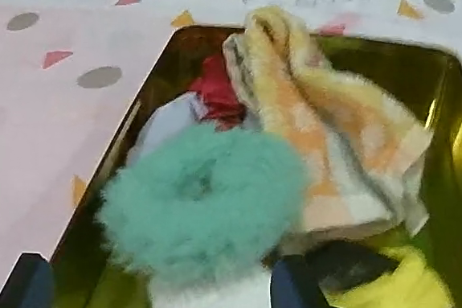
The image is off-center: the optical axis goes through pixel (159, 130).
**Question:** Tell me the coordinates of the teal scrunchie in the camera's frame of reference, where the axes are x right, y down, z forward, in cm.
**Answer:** [1.3, 2.6, 17.9]

